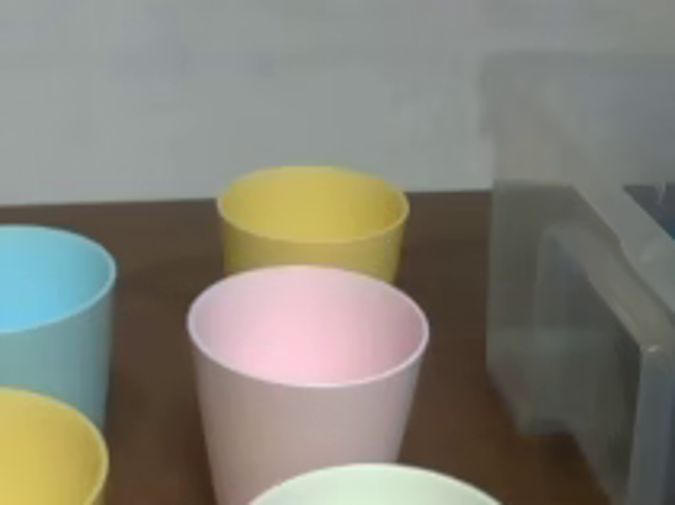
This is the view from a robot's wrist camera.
> Please tell me the depth of the spot at (513, 340) as seen from the camera.
about 0.446 m
> Depth reading at the spot at (148, 452)?
about 0.413 m
> Depth to the spot at (529, 260), please.
about 0.417 m
> Depth ordering question: the spot at (449, 1) in front of the spot at (20, 270) relative to the camera? Write 1 for yes and 0 for no.
0
> Between the spot at (391, 273) and the spot at (542, 436), how far is it?
about 0.099 m
> Estimate depth: the spot at (542, 436).
about 0.437 m
> What depth would a depth sensor at the camera report for the spot at (391, 273)?
about 0.415 m
